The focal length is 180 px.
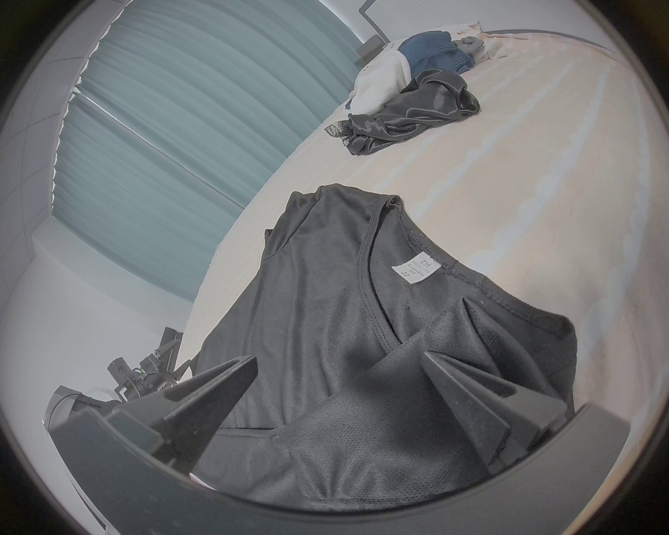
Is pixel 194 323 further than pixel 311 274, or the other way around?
pixel 194 323

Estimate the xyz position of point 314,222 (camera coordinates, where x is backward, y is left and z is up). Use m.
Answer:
(-0.265, 0.029, 0.068)

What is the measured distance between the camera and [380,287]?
5.68 inches

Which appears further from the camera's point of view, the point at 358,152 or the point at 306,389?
the point at 358,152

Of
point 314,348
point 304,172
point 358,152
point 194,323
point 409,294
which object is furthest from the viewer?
point 194,323

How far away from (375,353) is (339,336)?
0.037 meters

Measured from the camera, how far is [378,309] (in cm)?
13.4

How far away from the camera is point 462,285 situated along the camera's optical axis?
10.0 centimetres

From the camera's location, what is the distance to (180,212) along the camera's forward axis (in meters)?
1.343

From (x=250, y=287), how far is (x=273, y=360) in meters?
0.181

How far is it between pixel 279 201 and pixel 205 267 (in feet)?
6.144

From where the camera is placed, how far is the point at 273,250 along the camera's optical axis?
327 mm

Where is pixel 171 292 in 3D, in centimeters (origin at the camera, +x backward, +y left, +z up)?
(-190.2, 218.1, -33.6)

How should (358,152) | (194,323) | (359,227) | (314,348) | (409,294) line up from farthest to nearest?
1. (194,323)
2. (358,152)
3. (359,227)
4. (314,348)
5. (409,294)

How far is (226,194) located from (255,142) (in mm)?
518

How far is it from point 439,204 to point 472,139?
0.101 m

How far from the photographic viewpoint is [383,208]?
177mm

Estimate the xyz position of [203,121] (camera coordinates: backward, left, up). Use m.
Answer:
(-0.935, 0.987, 1.107)

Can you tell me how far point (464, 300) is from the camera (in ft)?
0.307

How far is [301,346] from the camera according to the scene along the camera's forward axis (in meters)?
0.171

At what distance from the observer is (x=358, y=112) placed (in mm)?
262

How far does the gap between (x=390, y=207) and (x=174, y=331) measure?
2.655 m

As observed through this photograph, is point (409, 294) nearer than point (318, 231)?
Yes
